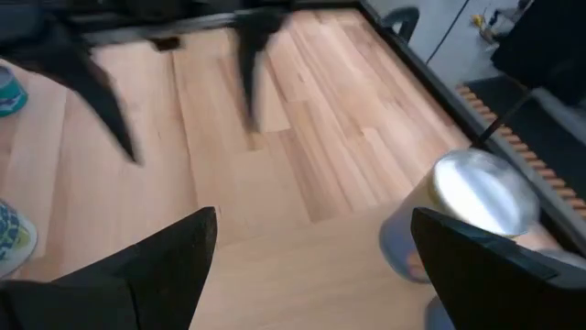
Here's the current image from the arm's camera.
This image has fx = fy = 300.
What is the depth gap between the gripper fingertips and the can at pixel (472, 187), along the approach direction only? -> 8.3 centimetres
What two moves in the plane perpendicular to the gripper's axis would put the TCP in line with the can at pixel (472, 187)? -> 11.0 centimetres right; 2.6 centimetres down
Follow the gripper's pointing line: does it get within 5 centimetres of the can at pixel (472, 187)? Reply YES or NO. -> NO
